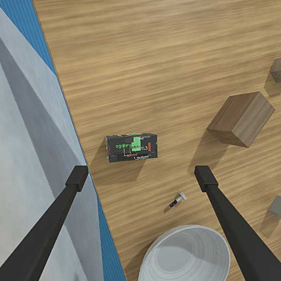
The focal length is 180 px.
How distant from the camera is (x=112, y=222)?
10.14 inches

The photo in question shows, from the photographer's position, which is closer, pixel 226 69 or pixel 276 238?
pixel 226 69

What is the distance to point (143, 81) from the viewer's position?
0.25 metres

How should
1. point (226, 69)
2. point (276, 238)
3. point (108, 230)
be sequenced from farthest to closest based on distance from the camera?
point (108, 230)
point (276, 238)
point (226, 69)

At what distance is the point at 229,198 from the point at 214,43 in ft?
0.84

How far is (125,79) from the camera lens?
0.782 feet

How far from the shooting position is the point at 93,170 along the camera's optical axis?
0.24 meters

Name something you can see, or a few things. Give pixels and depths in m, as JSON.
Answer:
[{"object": "bolt", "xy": [178, 199], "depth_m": 0.273}, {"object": "bowl", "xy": [184, 265], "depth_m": 0.299}, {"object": "box", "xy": [131, 146], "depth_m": 0.218}, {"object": "block", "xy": [241, 119], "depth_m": 0.234}]

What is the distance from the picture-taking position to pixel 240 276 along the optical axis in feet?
1.13

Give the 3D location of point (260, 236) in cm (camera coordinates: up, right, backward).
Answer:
(-19.0, 23.7, -34.6)

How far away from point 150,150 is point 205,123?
0.369 feet

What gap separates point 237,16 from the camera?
27.3cm

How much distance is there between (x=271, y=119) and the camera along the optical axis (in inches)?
12.47

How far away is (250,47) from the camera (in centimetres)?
28.6

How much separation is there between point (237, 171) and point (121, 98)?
0.774 ft

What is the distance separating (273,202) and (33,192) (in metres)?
0.42

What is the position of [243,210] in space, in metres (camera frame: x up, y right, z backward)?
(-0.130, 0.189, -0.325)
